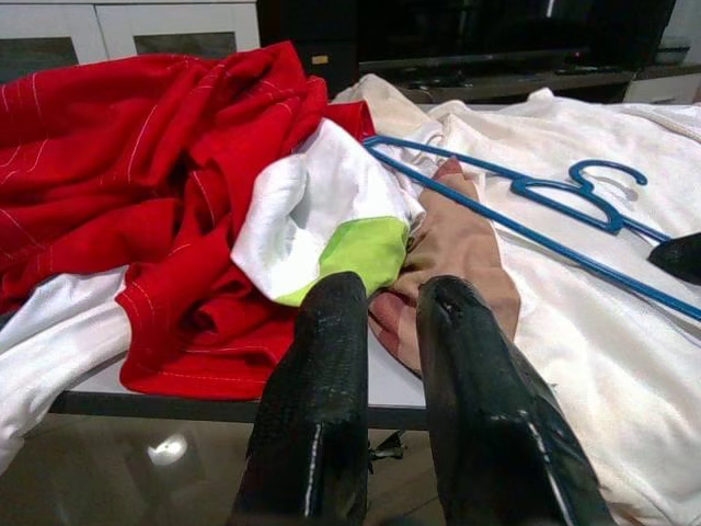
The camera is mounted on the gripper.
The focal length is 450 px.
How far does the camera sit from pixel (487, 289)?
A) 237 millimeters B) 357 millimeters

A) 237 millimeters

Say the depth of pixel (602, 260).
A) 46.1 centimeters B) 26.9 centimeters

B) 26.9 centimeters

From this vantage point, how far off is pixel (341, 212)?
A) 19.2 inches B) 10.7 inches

B) 10.7 inches

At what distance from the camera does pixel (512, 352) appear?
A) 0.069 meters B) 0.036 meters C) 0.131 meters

A) 0.069 meters

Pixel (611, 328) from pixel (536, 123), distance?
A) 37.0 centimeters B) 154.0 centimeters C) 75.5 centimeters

A) 37.0 centimeters

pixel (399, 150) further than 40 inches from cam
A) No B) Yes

A) No

